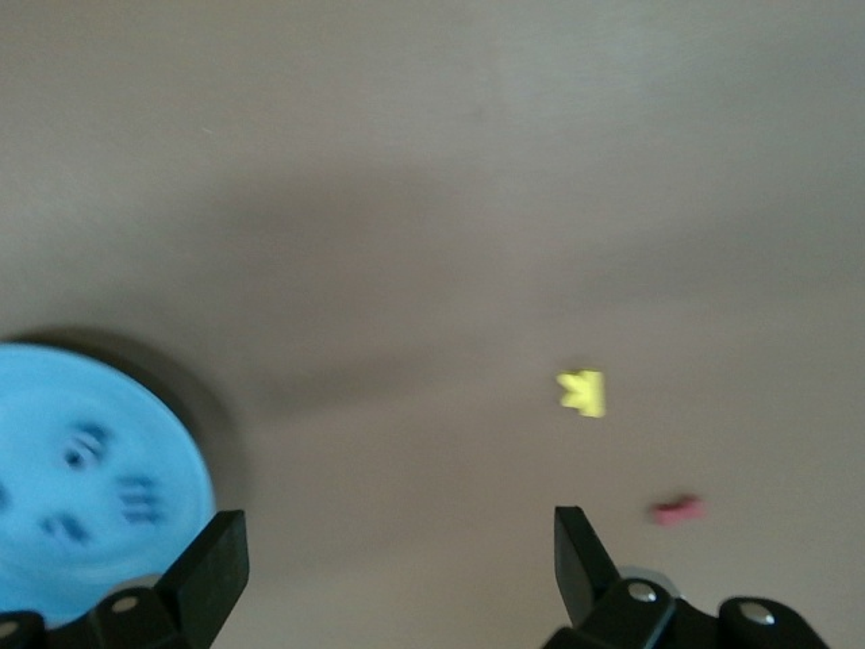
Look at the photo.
Tool tip moves 400 mm along its heading. Still short of the blue plate @ (x=81, y=406) afterwards? Reply YES or NO. -> NO.
Is the blue plate @ (x=81, y=406) sitting left or right of the fingertips? -> Left.
Say how far the tool tip is from the yellow letter @ (x=584, y=391). No need to be exact. -> 207 mm.
